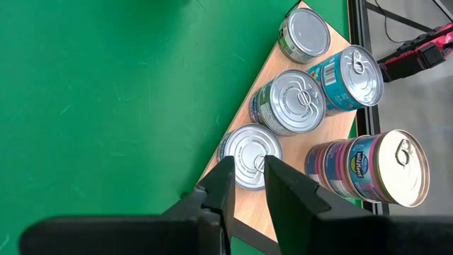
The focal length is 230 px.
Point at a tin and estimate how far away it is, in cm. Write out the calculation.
Pixel: (304, 34)
Edges: (285, 55), (322, 18)
Span in pixels = √((322 − 285)² + (55 − 18)²) = 52 px
Physical span ≈ 8.8 cm
Depth = focal length × physical span ÷ span in pixels = 230 × 8.8 ÷ 52 = 38.9 cm
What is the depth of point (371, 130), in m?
0.467
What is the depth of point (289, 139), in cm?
35.8
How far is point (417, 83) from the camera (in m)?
2.116
